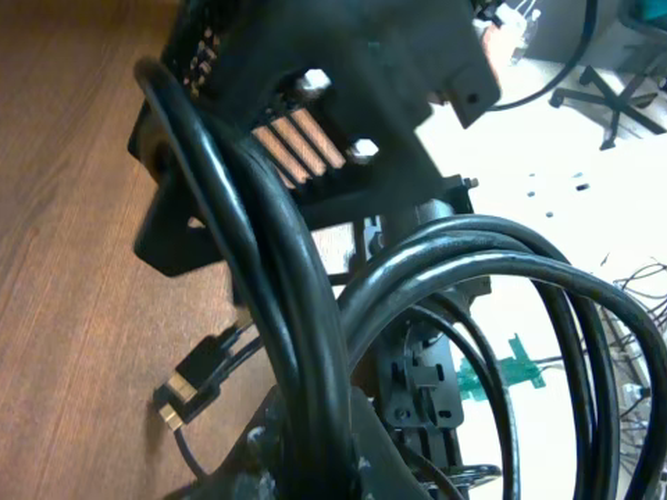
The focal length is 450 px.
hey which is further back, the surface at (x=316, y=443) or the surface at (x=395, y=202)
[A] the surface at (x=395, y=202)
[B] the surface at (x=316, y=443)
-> A
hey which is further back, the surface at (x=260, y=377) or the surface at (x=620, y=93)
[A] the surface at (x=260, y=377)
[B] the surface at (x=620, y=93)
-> B
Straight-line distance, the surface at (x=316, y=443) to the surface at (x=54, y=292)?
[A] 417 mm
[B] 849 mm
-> A
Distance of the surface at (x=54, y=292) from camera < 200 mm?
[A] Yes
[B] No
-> B
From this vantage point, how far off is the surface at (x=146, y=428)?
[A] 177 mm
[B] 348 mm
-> B
